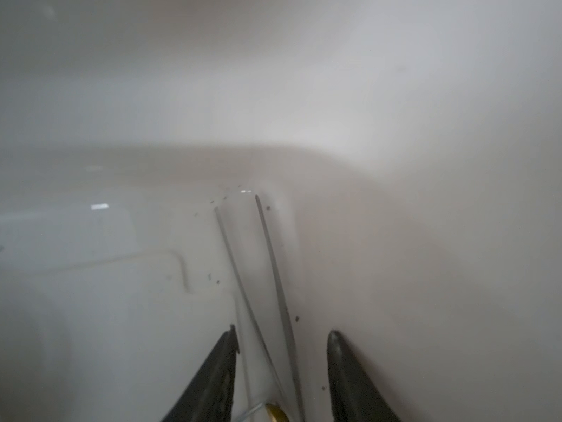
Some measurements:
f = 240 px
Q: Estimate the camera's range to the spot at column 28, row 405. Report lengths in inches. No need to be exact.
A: 3 in.
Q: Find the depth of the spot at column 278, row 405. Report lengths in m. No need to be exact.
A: 0.12 m.
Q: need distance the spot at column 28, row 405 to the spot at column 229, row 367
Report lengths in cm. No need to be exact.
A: 7 cm.
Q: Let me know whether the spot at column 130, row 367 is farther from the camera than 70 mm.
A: Yes.
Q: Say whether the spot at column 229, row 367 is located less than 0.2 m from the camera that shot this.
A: Yes.
